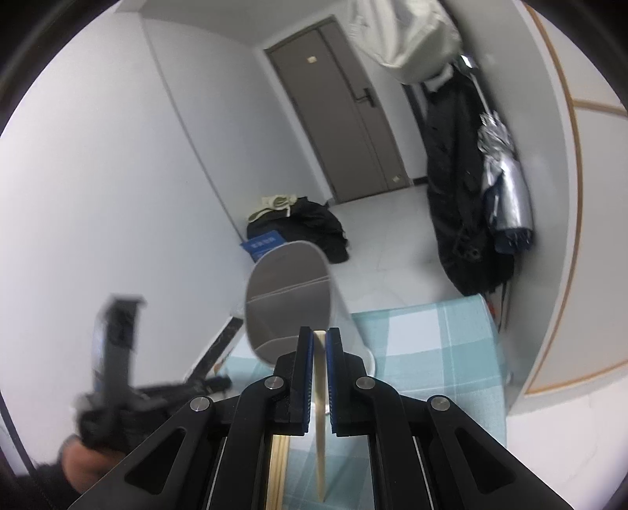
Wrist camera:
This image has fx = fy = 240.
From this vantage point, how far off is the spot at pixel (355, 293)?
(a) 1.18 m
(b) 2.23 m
(a)
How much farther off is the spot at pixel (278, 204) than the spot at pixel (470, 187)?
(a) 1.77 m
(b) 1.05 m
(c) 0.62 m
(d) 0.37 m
(b)
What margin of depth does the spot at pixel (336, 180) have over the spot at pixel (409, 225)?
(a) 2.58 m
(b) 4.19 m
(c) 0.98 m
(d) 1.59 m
(c)
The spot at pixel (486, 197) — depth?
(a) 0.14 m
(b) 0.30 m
(b)
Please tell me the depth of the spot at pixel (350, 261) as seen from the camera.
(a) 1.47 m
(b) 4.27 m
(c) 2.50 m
(a)
